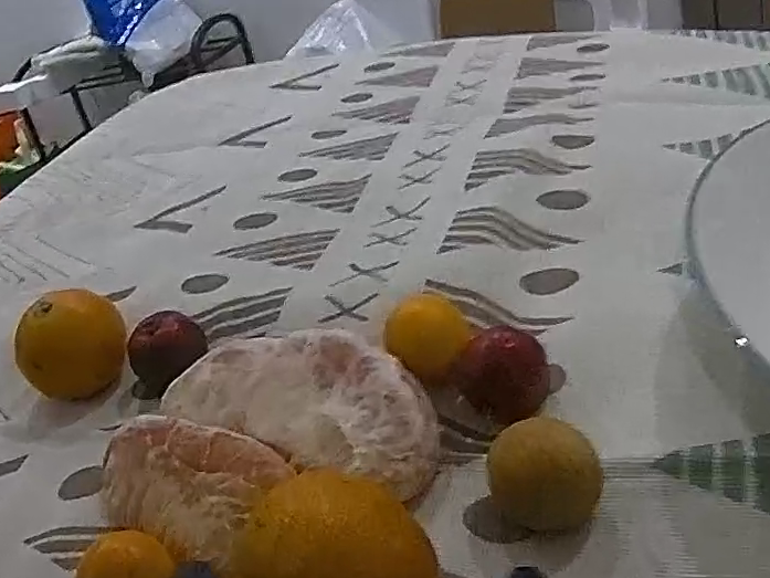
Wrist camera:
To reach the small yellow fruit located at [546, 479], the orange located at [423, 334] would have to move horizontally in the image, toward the right.
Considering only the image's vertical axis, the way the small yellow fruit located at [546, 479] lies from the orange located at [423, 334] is down.
